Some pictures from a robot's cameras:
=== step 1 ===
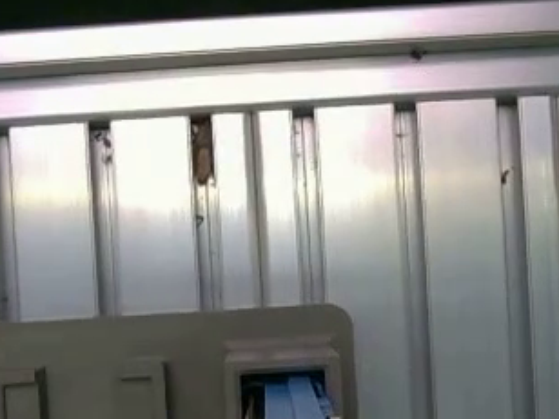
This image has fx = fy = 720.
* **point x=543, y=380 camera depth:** 27.9 cm
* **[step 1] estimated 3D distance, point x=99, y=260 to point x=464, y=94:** 15.7 cm
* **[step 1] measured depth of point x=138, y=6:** 114.5 cm
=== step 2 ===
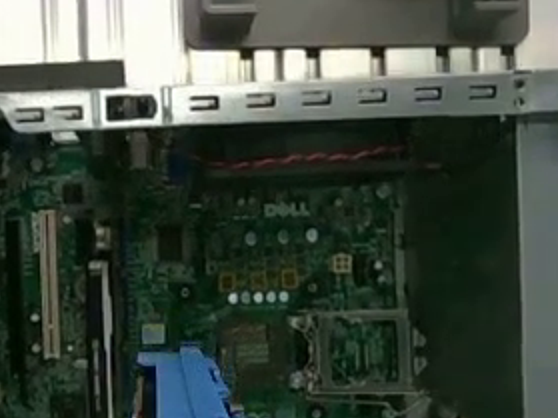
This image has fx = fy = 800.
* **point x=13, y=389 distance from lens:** 44.4 cm
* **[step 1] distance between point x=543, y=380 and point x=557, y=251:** 5.1 cm
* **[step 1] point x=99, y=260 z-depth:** 28.1 cm
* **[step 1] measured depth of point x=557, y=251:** 28.3 cm
